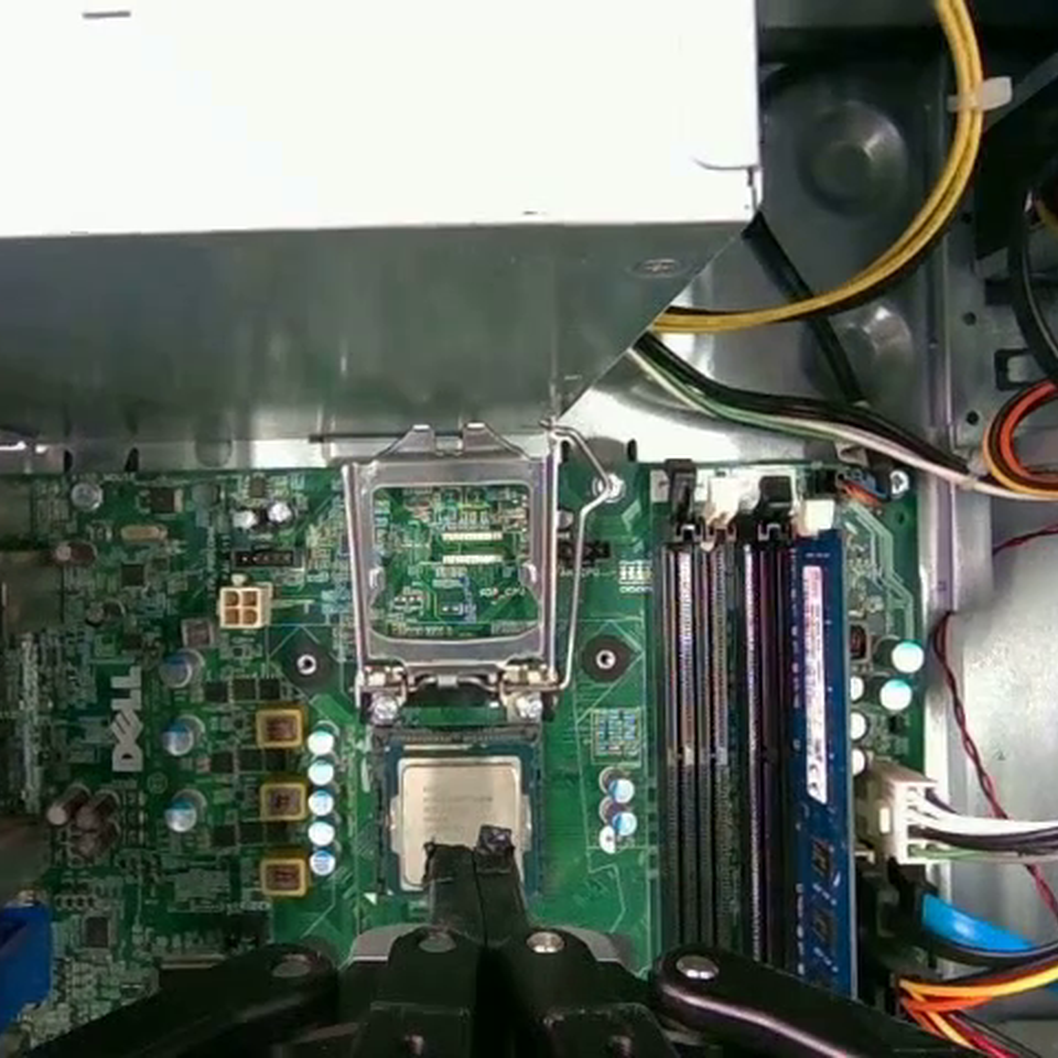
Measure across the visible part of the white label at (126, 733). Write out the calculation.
Physical span ≈ 2.4 cm
Edge pixels: (126, 675), (126, 770)
Span in the image = 770 − 675 = 95 px
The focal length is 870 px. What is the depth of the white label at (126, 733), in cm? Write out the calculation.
Distance = focal length × physical span / span in the image = 870 × 2.4 / 95 = 22.0 cm
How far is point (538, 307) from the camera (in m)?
0.11
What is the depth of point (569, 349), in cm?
13.1
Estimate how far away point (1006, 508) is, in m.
0.23
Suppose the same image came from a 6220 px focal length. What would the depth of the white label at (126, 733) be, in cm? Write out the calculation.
Distance = focal length × physical span / span in the image = 6220 × 2.4 / 95 = 157.1 cm
